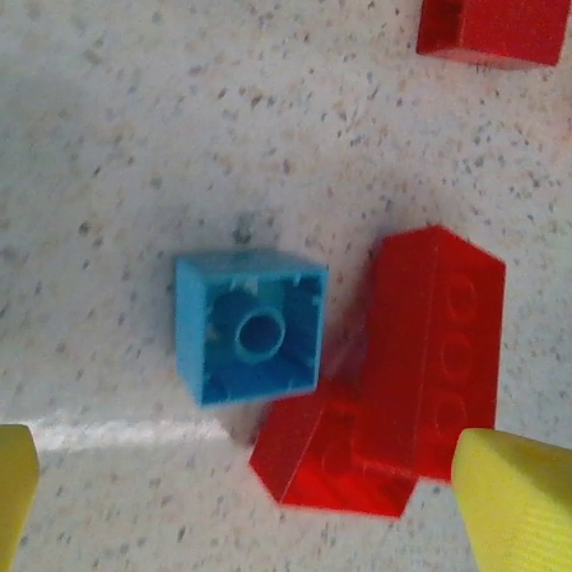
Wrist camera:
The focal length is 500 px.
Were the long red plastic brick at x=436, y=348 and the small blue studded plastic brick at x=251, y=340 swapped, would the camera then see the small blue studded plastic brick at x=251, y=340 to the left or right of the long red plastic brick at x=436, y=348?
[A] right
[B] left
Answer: [A]
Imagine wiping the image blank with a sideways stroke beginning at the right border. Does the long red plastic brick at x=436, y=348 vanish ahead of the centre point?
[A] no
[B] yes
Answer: [B]
